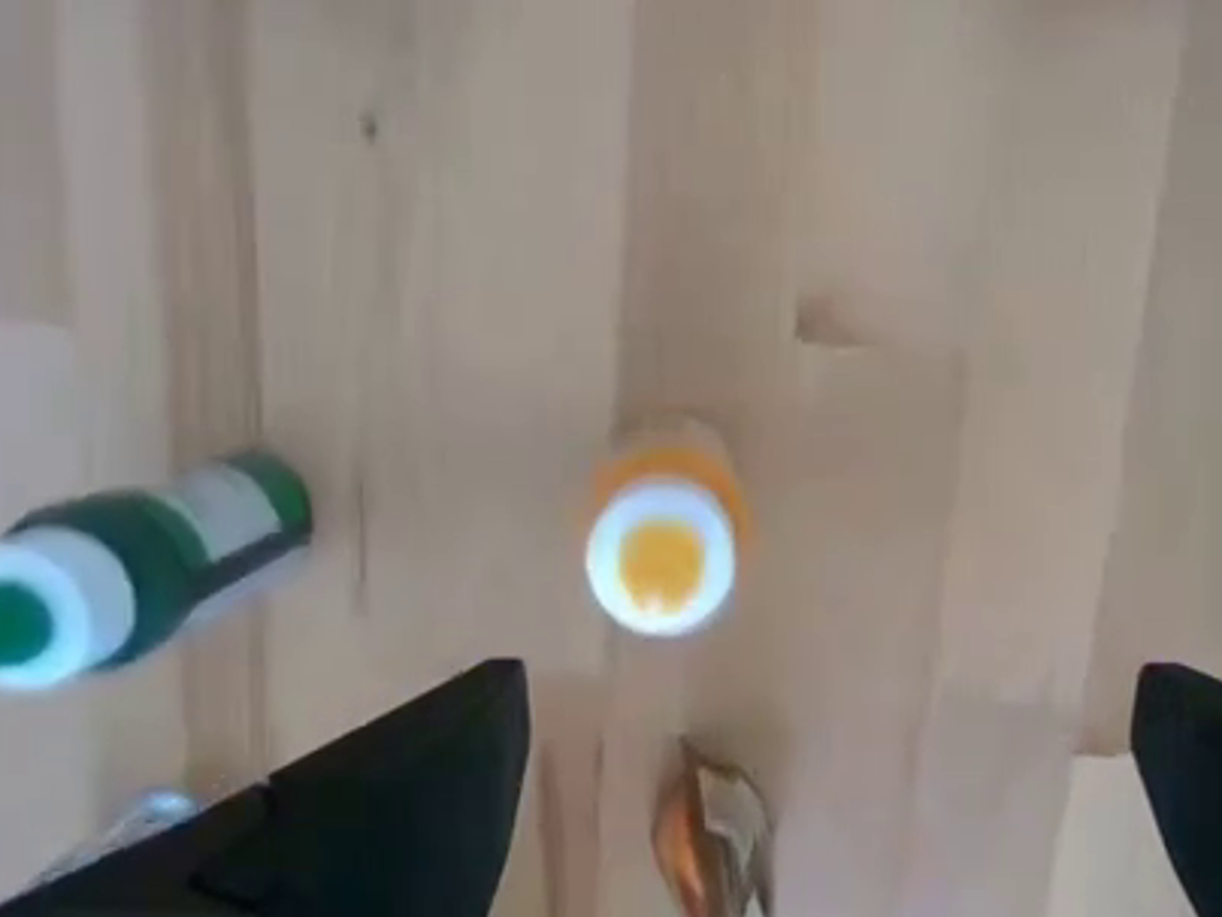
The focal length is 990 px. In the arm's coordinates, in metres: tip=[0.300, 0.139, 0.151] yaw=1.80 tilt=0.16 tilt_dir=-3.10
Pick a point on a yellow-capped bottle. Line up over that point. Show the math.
Yellow-capped bottle: pixel (663, 552)
Spot straight below the gripper: (770, 484)
Error right in the image ~ -0.023 m
Error up in the image ~ 0.003 m
Image right, in the arm's axes = (cos(yaw), sin(yaw)) = (cos(1.80), sin(1.80)) = (-0.227, 0.974)
Image up, in the arm's axes = (-sin(yaw), cos(yaw)) = (-0.974, -0.227)
Move = error right * image right + error up * image up = -0.023 * (-0.227, 0.974) + 0.003 * (-0.974, -0.227) = (0.002, -0.023) m
Goal = tip + move = (0.300, 0.139) + (0.002, -0.023) = (0.302, 0.116) m
Length of the move = sqrt(0.002**2 + (-0.023)**2) = 0.023 m
Lined up to begin with (within 0.02 m)? 0.023 >= 0.02, so no
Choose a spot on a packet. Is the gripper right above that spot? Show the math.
Packet: pixel (718, 894)
Spot straight below the gripper: (770, 484)
Error right in the image ~ -0.014 m
Error up in the image ~ -0.078 m
Image right, in the arm's axes = (cos(yaw), sin(yaw)) = (cos(1.80), sin(1.80)) = (-0.227, 0.974)
Image up, in the arm's axes = (-sin(yaw), cos(yaw)) = (-0.974, -0.227)
Move = error right * image right + error up * image up = -0.014 * (-0.227, 0.974) + (-0.078) * (-0.974, -0.227) = (0.079, 0.004) m
Goal = tip + move = (0.300, 0.139) + (0.079, 0.004) = (0.379, 0.143) m
Length of the move = sqrt(0.079**2 + 0.004**2) = 0.079 m
Lined up (within 0.02 m)? 0.079 >= 0.02, so no
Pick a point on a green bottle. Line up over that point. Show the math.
Green bottle: pixel (119, 576)
Spot straight below the gripper: (770, 484)
Error right in the image ~ -0.127 m
Error up in the image ~ -0.004 m
Image right, in the arm's axes = (cos(yaw), sin(yaw)) = (cos(1.80), sin(1.80)) = (-0.227, 0.974)
Image up, in the arm's axes = (-sin(yaw), cos(yaw)) = (-0.974, -0.227)
Move = error right * image right + error up * image up = -0.127 * (-0.227, 0.974) + (-0.004) * (-0.974, -0.227) = (0.033, -0.123) m
Goal = tip + move = (0.300, 0.139) + (0.033, -0.123) = (0.333, 0.016) m
Length of the move = sqrt(0.033**2 + (-0.123)**2) = 0.127 m
Lined up to begin with (within 0.02 m)? 0.127 >= 0.02, so no
